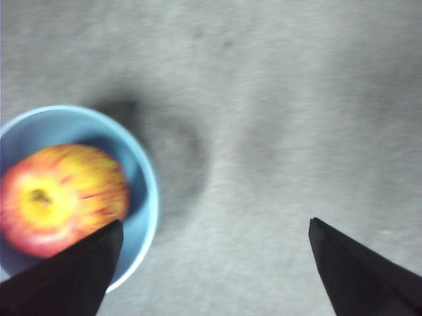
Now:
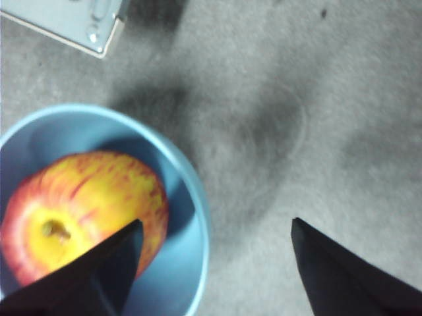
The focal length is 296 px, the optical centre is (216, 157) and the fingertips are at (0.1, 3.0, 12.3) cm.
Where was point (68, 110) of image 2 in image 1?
[53, 109]
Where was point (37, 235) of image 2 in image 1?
[27, 200]
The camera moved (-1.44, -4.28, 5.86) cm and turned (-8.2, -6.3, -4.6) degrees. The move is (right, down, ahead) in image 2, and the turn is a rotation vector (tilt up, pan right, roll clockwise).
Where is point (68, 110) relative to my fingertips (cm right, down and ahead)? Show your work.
Match in image 1: (53, 109)
Lens distortion: small
With the camera's turn undone = (53, 109) rotated by (8.2, 6.3, 4.6) degrees = (94, 56)
Parallax in y = 56 - 110 = -54 px
Pixels from centre = 56 - 157 = -101 px
Depth = (focal length * move down - pixels from centre * move ahead) / parallax = (296 * (-4.28) - (-101) * 5.86) / (-54) = (-1266.88 - (-591.86)) / (-54) = -675.02 / (-54) = 12.5 cm
Right of the camera = (x - centre x) * depth / focal length = (68 - 216) * 12.5 / 296 = -6.2 cm
Down from the camera = (y - centre y) * depth / focal length = (110 - 157) * 12.5 / 296 = -2.0 cm
Offset = (right, down, depth) - fingertips = (-6.2, -2.0, 12.5) - (0.1, 3.0, 12.3) = (-6.3, -5.0, 0.2) cm
Is that point where the fingertips would close? no
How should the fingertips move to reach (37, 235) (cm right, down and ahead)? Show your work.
Match in image 1: (27, 200)
Lens distortion: small
With the camera's turn undone = (27, 200) rotated by (8.2, 6.3, 4.6) degrees = (70, 143)
Parallax in y = 143 - 235 = -92 px
Pixels from centre = 143 - 157 = -14 px
Depth = (focal length * move down - pixels from centre * move ahead) / parallax = (296 * (-4.28) - (-14) * 5.86) / (-92) = (-1266.88 - (-82.04)) / (-92) = -1184.84 / (-92) = 12.9 cm
Right of the camera = (x - centre x) * depth / focal length = (37 - 216) * 12.9 / 296 = -7.8 cm
Down from the camera = (y - centre y) * depth / focal length = (235 - 157) * 12.9 / 296 = 3.4 cm
Offset = (right, down, depth) - fingertips = (-7.8, 3.4, 12.9) - (0.1, 3.0, 12.3) = (-7.9, 0.4, 0.6) cm
Is that point where the fingertips would close? no
